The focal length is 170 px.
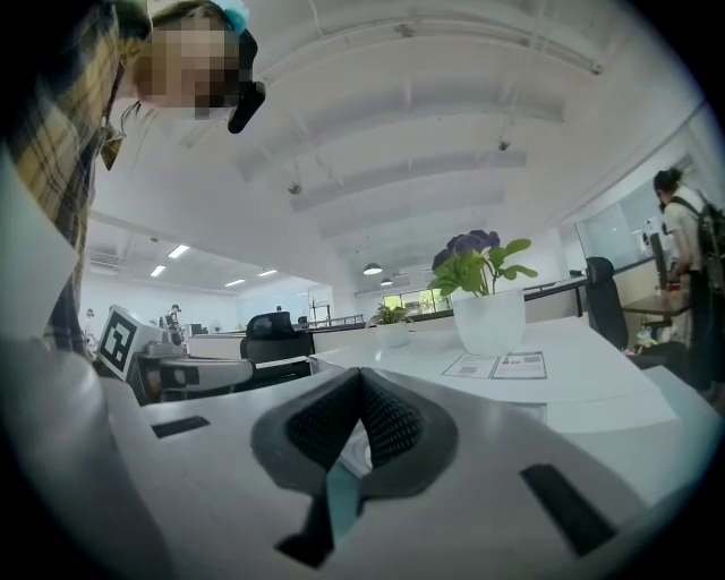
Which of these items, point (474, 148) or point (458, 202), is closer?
point (474, 148)

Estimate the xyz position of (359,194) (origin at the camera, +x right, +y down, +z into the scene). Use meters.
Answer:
(-0.093, -1.984, 3.440)

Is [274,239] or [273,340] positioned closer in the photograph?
[273,340]

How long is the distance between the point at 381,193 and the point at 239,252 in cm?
303.2

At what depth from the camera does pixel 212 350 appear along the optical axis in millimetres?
1142

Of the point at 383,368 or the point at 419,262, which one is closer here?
the point at 383,368

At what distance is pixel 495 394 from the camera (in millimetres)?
90

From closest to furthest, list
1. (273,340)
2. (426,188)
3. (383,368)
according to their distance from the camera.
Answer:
(383,368) < (273,340) < (426,188)

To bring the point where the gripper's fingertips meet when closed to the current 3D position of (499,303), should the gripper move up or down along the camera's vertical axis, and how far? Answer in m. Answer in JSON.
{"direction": "up", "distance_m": 0.035}

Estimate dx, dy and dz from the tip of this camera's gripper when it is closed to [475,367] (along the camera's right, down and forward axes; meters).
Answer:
(0.116, 0.027, 0.033)

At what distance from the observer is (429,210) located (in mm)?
4034

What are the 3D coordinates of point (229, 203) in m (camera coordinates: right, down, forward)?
(-2.157, -1.322, 2.161)

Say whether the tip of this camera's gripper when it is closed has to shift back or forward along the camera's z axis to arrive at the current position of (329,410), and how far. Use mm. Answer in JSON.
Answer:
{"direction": "back", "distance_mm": 32}

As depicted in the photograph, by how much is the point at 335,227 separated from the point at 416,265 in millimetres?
3144

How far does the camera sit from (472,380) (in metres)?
0.120

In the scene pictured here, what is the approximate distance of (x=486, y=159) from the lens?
2450mm

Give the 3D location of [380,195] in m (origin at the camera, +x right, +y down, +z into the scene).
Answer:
(0.358, -2.009, 3.526)

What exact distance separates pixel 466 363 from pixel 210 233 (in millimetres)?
3040

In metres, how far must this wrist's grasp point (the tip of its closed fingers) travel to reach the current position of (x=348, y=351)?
0.228

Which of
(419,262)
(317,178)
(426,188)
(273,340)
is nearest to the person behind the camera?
(273,340)

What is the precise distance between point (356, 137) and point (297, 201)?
185.9cm

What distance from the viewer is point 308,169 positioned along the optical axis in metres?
2.589

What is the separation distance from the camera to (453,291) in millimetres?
193

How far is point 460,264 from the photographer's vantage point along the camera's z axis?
174 mm

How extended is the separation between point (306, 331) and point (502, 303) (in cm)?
107.4

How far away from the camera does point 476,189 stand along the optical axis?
327.0cm

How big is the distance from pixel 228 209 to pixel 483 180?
4.989 meters
